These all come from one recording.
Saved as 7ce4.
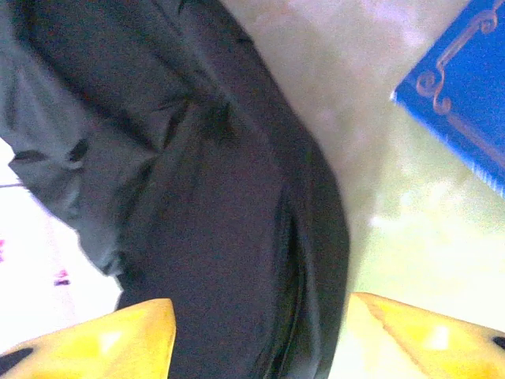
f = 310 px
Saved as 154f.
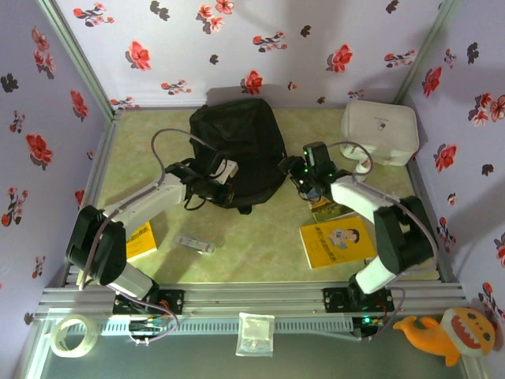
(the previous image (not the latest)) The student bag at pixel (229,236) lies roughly 12 cm from the fingertips.
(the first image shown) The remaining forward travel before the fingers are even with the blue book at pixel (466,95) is 5 cm.
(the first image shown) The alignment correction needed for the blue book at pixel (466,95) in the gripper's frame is 8 cm right and 6 cm up.
